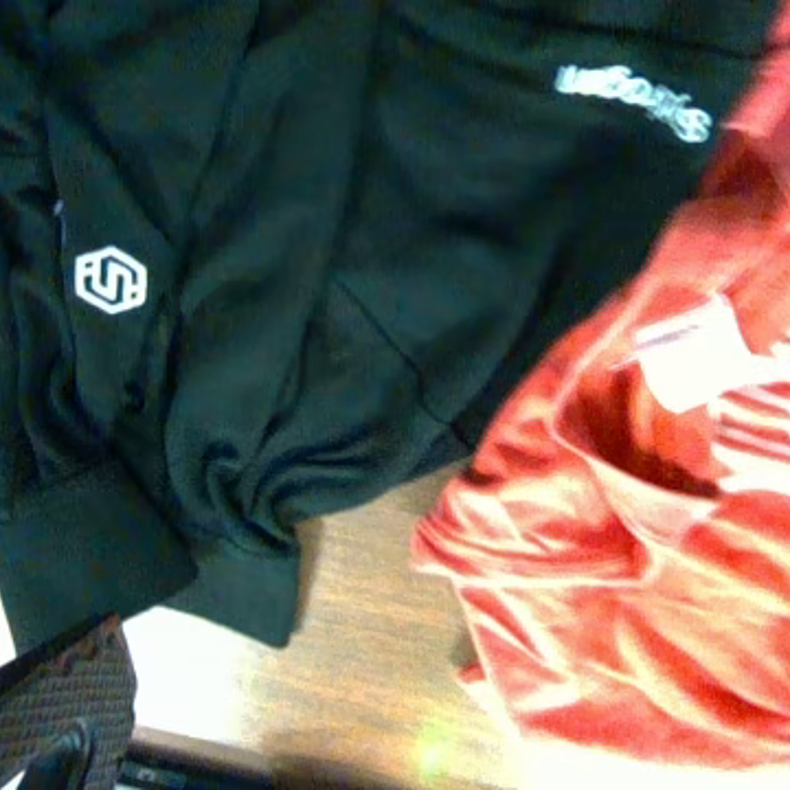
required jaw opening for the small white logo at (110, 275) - 2.3 cm.
